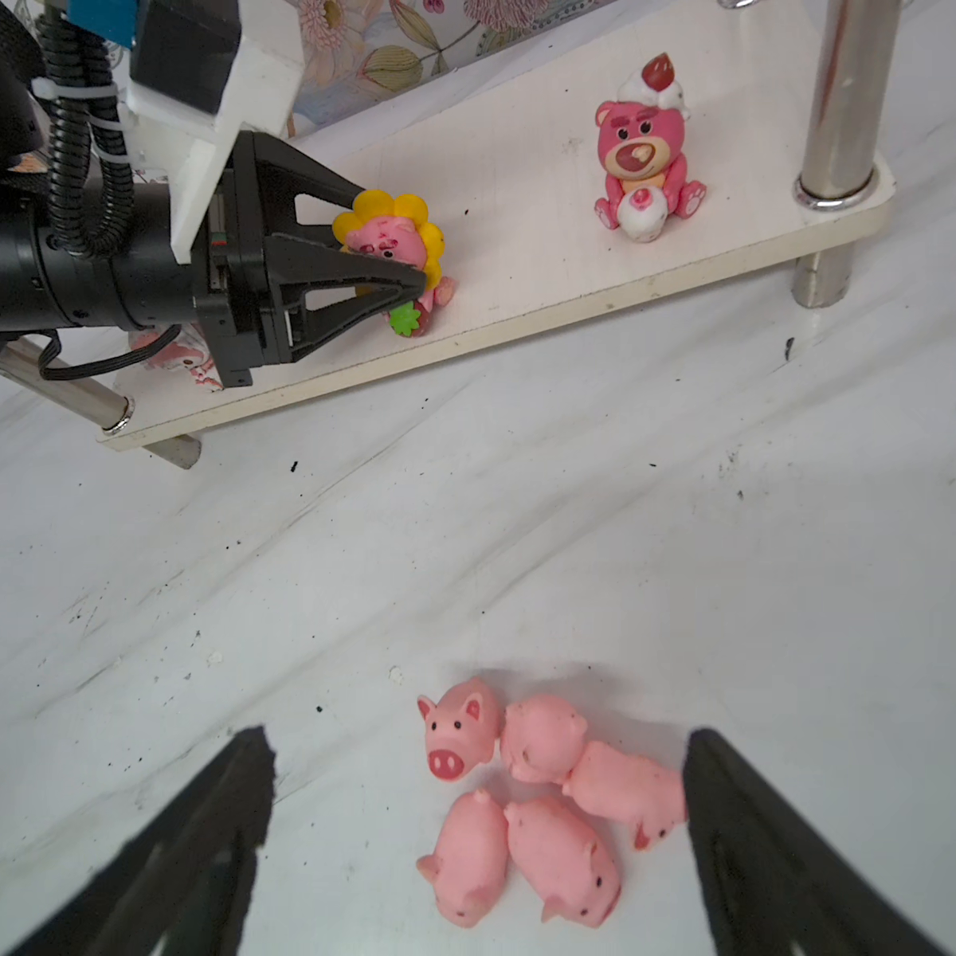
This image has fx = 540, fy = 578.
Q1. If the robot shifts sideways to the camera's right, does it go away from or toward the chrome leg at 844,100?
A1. Toward.

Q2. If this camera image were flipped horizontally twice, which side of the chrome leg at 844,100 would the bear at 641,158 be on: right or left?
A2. Left.

